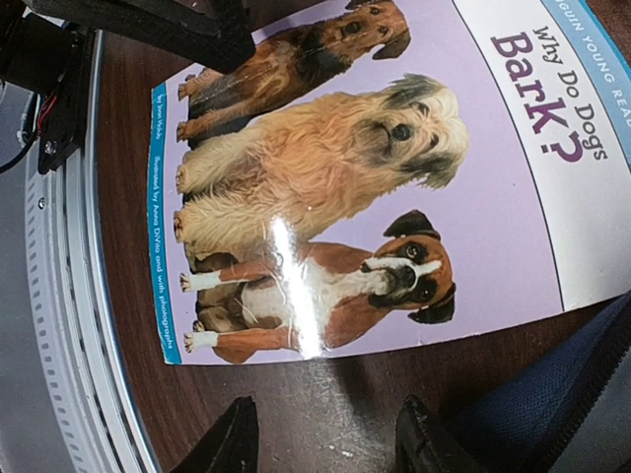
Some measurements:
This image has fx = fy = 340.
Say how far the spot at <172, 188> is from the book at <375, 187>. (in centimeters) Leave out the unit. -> 10.3
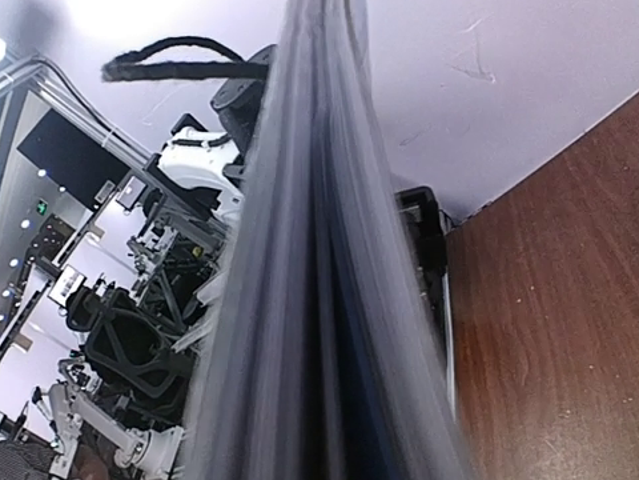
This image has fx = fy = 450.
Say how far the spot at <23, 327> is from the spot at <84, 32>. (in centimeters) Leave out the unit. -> 317.3
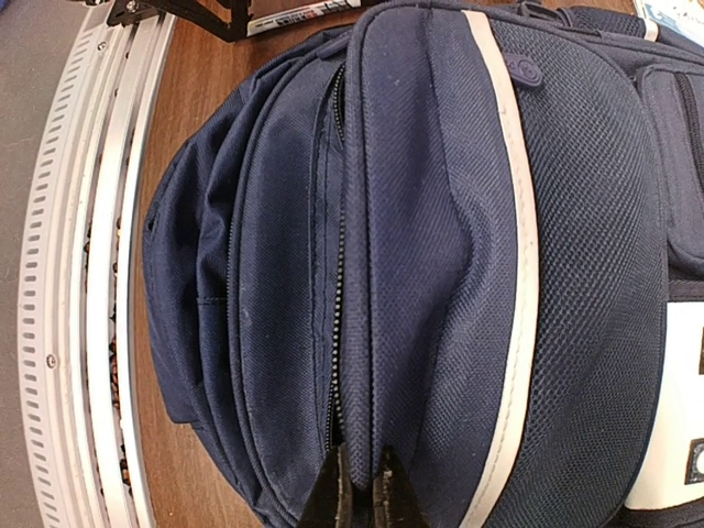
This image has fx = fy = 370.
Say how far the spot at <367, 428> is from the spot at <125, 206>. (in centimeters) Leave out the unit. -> 23.2
